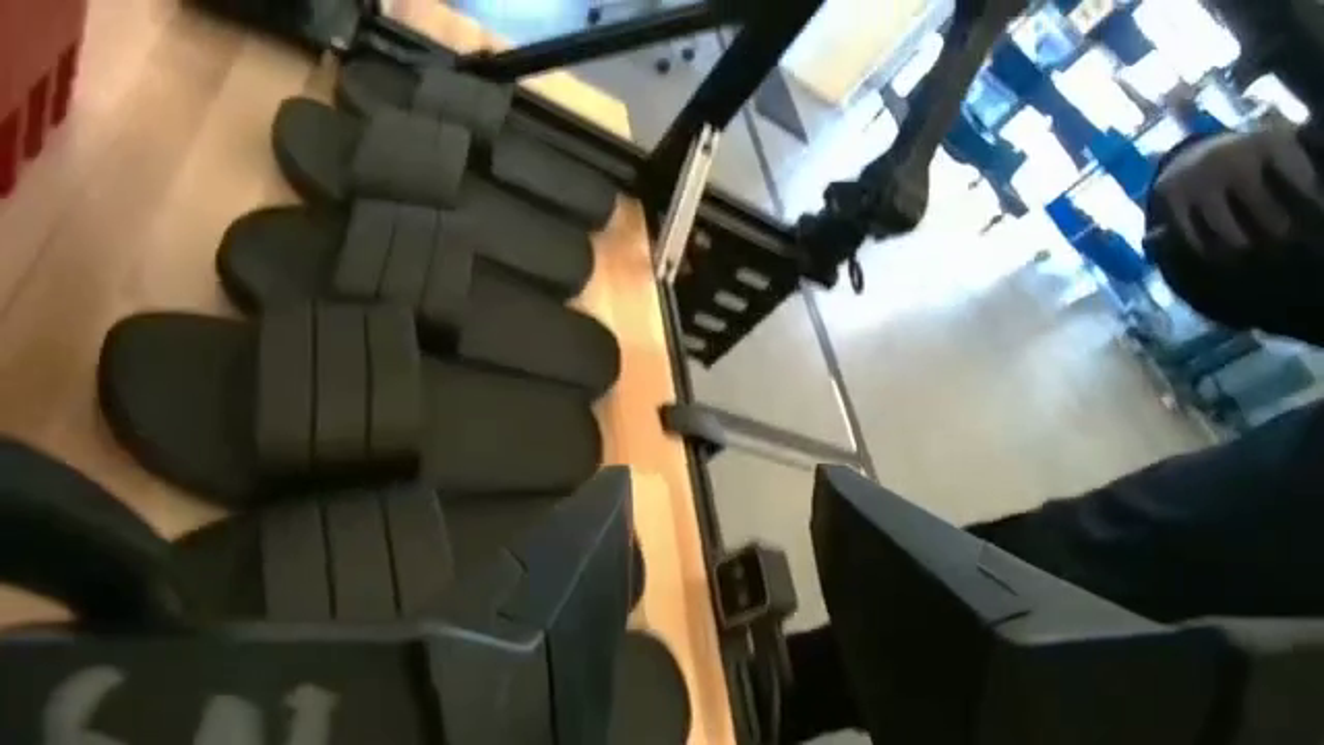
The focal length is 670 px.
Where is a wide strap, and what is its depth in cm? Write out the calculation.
Pixel: (410, 156)
Endpoints: (357, 149), (463, 167)
Apparent size = sqrt((463 - 357)^2 + (167 - 149)^2) = 108 px
Physical size: about 6.8 cm
Distance from the camera = focal length * physical size / apparent size = 670 * 6.8 / 108 = 42.2 cm
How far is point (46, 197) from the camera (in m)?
0.347
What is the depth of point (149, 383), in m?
0.303
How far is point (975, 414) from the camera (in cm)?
306.4
